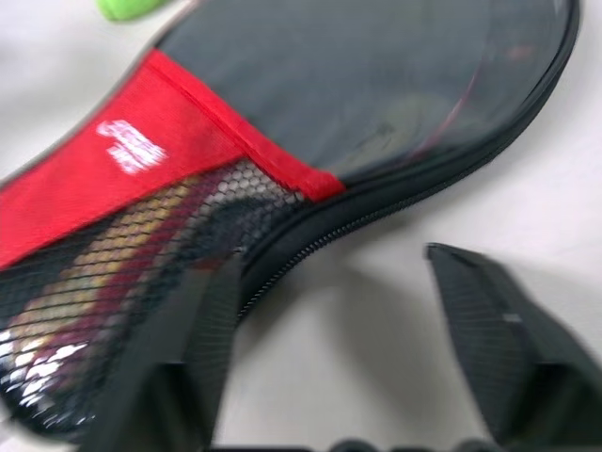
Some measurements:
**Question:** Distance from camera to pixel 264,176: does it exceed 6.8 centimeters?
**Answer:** yes

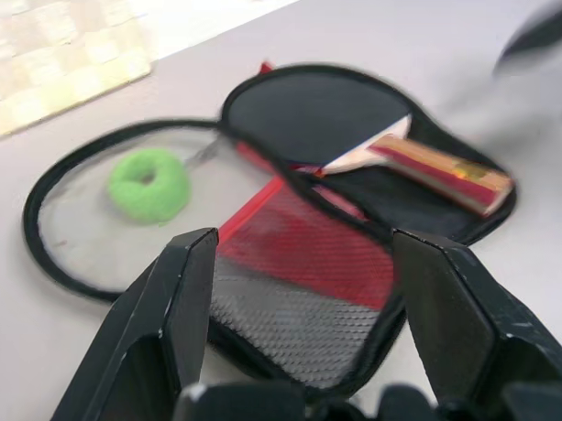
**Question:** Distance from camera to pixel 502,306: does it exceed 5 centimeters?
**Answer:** yes

